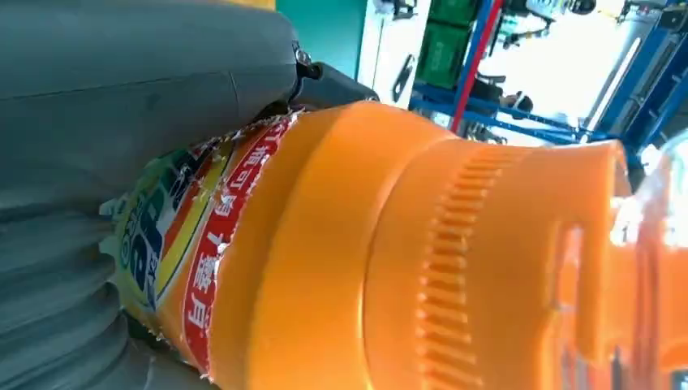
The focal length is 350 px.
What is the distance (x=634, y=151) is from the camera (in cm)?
233.6

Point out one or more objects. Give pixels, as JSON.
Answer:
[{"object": "grey cover", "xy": [122, 106]}]
